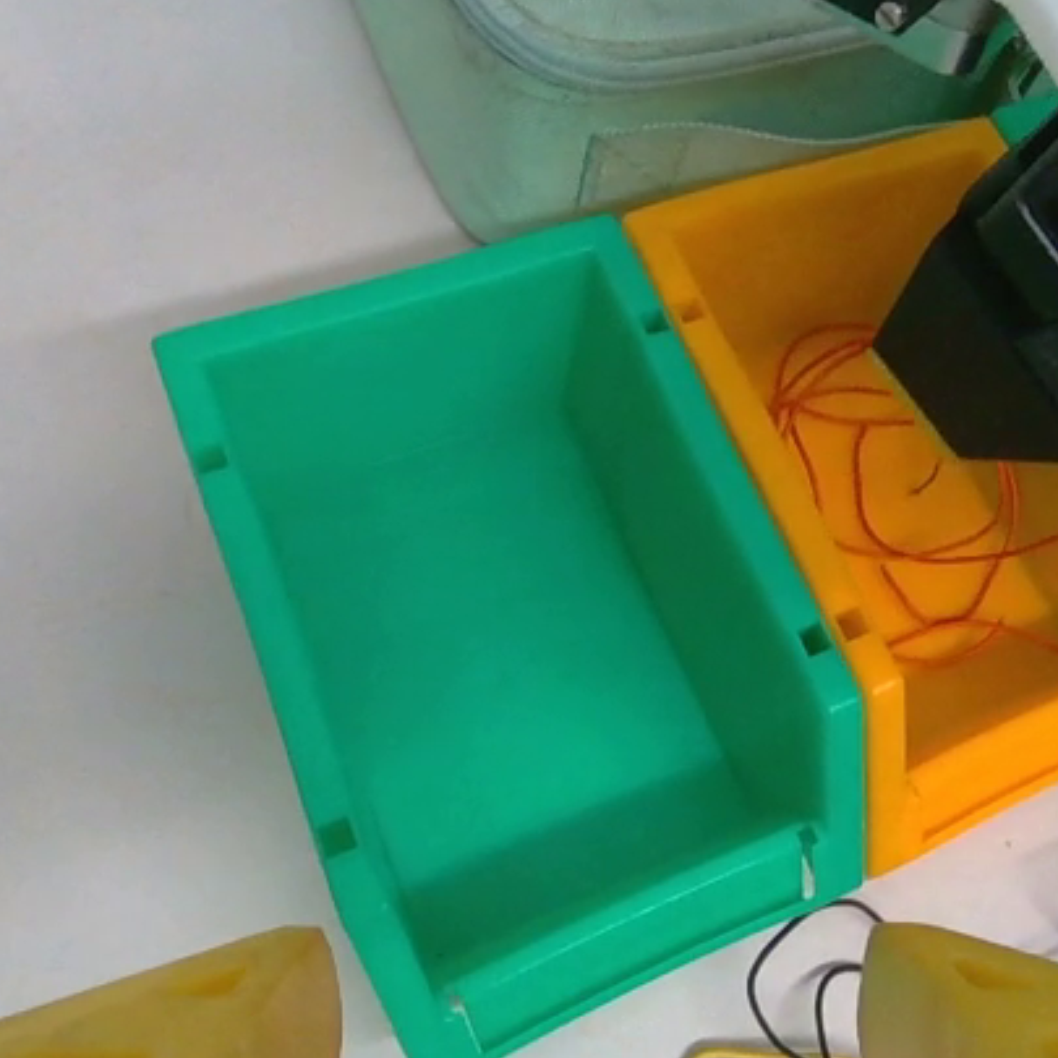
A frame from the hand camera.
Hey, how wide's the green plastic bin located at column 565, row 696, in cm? 11.8
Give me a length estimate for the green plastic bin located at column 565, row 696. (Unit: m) 0.180
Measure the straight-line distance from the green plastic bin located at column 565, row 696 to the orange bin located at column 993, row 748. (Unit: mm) 116
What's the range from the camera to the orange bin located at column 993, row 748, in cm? 26.4
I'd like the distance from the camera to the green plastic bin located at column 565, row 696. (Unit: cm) 29.8
